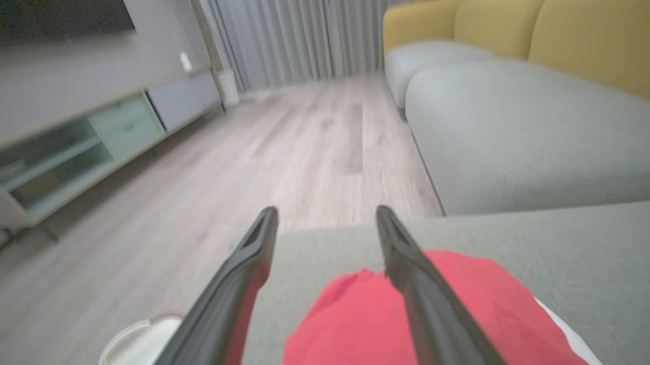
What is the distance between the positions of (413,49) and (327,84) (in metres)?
1.286

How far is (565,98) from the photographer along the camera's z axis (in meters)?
0.645

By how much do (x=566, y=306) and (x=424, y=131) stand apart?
2.801 ft

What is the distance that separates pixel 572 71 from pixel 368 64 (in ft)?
8.429

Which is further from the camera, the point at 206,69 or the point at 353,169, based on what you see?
the point at 206,69

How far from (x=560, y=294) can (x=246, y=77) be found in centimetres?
384.9

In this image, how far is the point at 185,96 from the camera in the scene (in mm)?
2025

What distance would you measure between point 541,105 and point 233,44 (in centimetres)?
355.3

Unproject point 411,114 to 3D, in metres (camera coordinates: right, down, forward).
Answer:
(0.434, -0.406, 1.255)

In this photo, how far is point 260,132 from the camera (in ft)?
6.455

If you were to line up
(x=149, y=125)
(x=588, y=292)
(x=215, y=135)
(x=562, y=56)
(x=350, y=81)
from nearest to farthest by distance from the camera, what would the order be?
(x=588, y=292) < (x=562, y=56) < (x=149, y=125) < (x=215, y=135) < (x=350, y=81)

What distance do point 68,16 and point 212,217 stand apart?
165.6 cm

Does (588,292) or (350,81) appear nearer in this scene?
(588,292)

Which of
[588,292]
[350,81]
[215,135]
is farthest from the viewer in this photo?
[350,81]

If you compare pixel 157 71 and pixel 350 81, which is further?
pixel 350 81

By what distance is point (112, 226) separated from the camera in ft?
3.957

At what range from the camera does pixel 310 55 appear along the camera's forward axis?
3.186 meters

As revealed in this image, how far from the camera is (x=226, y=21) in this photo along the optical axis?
304.4cm

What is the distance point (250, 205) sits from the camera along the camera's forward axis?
1.142m

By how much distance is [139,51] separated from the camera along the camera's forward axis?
1.991 meters

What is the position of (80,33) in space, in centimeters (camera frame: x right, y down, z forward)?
(-157.7, -104.3, 149.2)

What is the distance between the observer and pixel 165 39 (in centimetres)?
226.2

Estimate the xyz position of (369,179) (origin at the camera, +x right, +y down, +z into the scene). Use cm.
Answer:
(20.5, -6.9, 114.9)
